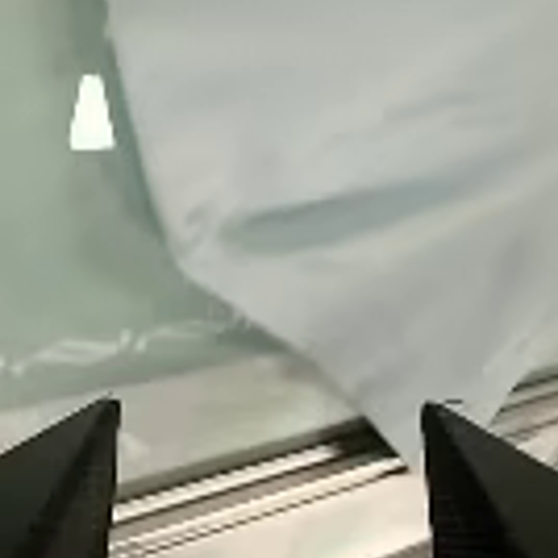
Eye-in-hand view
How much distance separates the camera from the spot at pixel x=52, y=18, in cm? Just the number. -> 19.5
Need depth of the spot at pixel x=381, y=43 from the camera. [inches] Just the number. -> 9.6
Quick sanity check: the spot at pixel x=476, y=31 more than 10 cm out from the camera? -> yep
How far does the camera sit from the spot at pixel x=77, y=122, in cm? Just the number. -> 21.4
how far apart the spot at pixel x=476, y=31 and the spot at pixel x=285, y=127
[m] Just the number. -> 0.058
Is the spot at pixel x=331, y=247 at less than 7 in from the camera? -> nope
